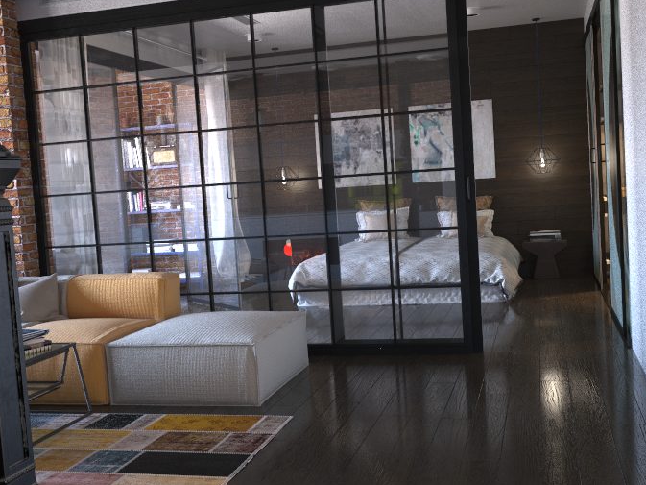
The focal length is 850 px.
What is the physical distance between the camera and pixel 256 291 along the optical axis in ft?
19.1

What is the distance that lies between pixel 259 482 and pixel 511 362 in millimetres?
2319

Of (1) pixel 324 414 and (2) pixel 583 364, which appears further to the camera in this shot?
(2) pixel 583 364

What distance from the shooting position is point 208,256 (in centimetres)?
588

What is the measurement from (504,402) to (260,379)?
126 cm

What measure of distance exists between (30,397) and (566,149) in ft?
22.4

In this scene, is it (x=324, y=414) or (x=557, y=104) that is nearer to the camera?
(x=324, y=414)

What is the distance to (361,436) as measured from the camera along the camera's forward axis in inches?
151

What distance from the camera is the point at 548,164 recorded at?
30.7 ft

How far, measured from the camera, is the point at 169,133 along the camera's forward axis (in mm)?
5869

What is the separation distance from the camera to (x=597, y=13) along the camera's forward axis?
7253 mm

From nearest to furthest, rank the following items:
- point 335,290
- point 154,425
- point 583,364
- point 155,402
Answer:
point 154,425, point 155,402, point 583,364, point 335,290

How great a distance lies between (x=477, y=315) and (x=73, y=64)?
10.9 ft

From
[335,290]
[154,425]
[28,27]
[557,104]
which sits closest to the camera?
[154,425]

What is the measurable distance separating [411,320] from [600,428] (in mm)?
1949

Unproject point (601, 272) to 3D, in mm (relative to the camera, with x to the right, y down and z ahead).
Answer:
(2574, 276, 7948)

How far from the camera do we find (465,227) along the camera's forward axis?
5421mm

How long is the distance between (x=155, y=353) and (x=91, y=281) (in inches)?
45.9

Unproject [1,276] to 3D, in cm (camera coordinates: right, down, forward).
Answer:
(-80, 8, 210)

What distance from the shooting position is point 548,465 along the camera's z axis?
333cm

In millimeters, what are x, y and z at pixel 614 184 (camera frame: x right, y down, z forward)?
(2030, -401, 5989)

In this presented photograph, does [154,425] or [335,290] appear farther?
[335,290]

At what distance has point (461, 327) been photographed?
5.49m
